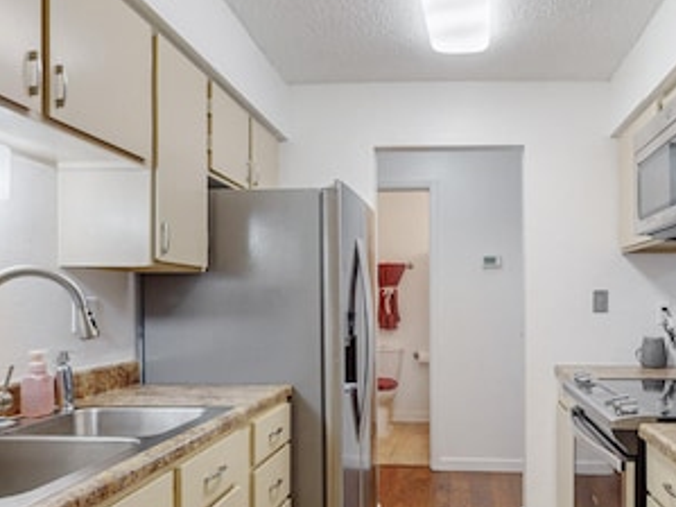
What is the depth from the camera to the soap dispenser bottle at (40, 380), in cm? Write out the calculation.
Edge pixels: (38, 350), (37, 418)
Actual size across the line of sight ≈ 18.8 cm
Size in pixels = √((38 − 37)² + (418 − 350)²) = 68 px
Focal length ≈ 630 px
Distance = focal length × actual size ÷ size in pixels = 630 × 18.8 ÷ 68 = 174.2 cm
